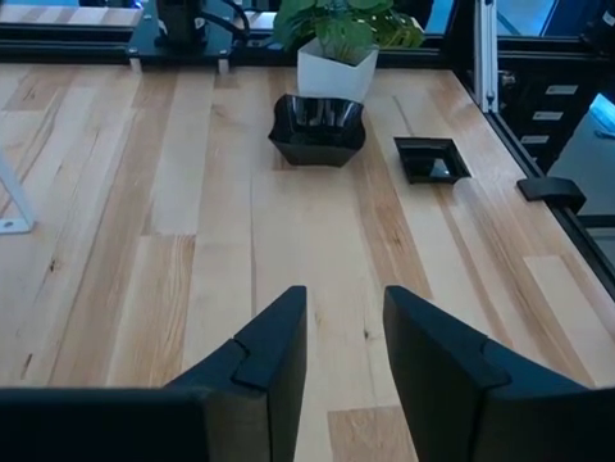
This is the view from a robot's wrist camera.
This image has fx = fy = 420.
1. What's the depth of the point at x=109, y=194 in this frame?
14.2in.
2. Determine the distance from the point at x=370, y=263 to the point at x=254, y=44.
14.3in.
3. What's the camera's distance to the point at x=437, y=234?
13.9in.
4. Of the two, the point at x=442, y=179 and the point at x=423, y=354, which one is farther back?
The point at x=442, y=179.
5. Could you figure out which of the point at x=254, y=44 and the point at x=201, y=277 is farther away?
The point at x=254, y=44.
